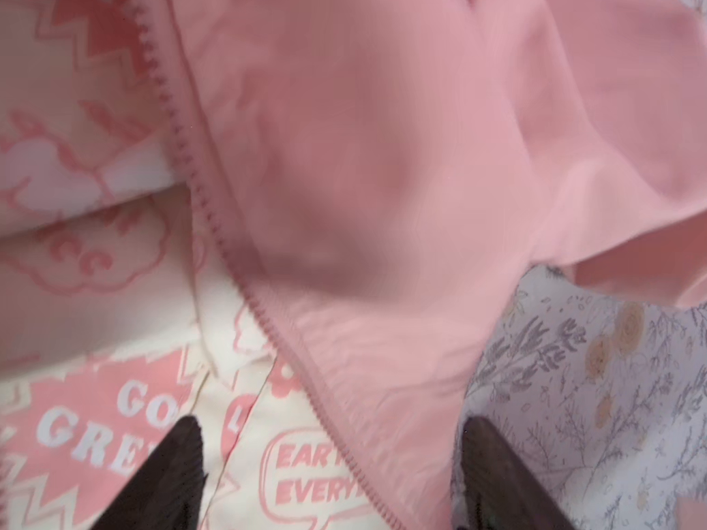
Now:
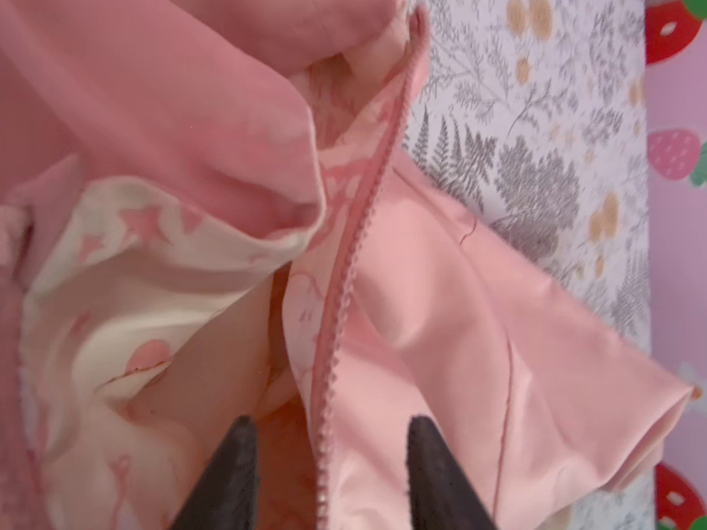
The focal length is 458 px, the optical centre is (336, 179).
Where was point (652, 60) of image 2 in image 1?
out of view
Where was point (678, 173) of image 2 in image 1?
out of view
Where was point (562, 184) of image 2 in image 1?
out of view
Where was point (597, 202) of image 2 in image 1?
out of view
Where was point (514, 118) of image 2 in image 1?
out of view
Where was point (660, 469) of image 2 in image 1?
out of view
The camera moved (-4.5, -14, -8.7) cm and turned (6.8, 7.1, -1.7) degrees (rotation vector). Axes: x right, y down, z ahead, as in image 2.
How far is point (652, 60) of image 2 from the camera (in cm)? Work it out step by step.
In image 1: out of view, so can't triangulate
Depth by eye ≈ 59.5 cm
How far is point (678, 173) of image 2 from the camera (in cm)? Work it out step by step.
In image 1: out of view, so can't triangulate
Depth by eye ≈ 58.0 cm
